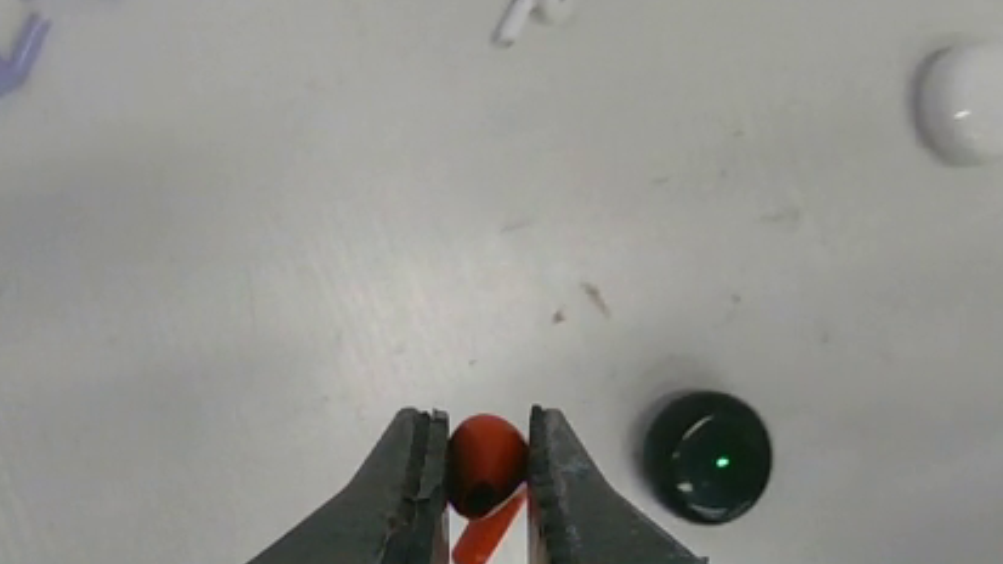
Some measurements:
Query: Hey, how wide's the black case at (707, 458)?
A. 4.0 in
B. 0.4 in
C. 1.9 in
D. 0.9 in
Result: C.
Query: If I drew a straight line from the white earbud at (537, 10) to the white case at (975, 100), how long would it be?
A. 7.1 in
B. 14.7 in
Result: A.
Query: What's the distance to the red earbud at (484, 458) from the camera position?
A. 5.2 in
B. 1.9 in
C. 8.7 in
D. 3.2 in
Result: A.
